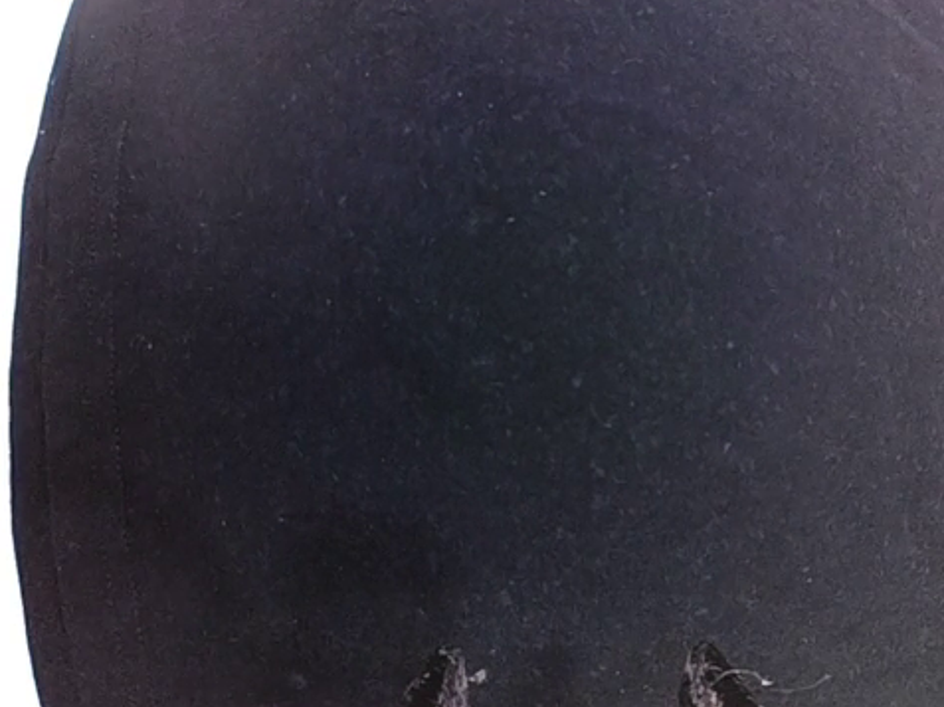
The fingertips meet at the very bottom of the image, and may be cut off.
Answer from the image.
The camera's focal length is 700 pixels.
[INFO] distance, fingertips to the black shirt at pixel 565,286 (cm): 11.2
